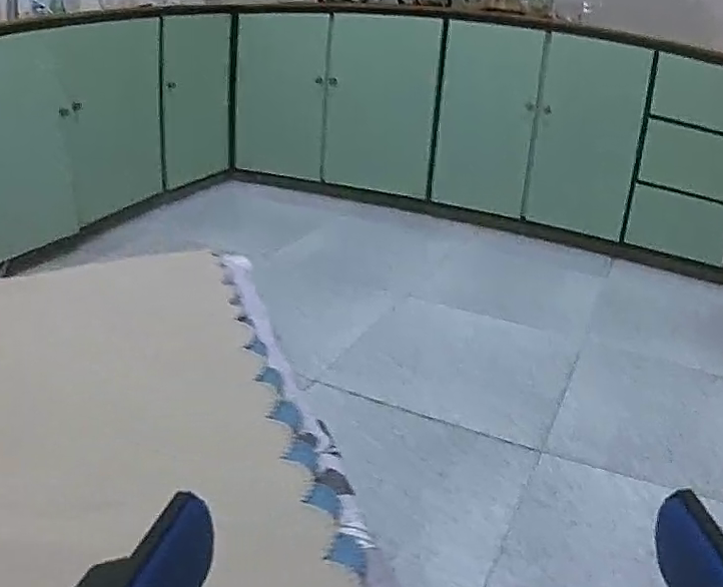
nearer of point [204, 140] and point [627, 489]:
point [627, 489]
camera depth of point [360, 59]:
2.2 m
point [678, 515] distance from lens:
0.1 m
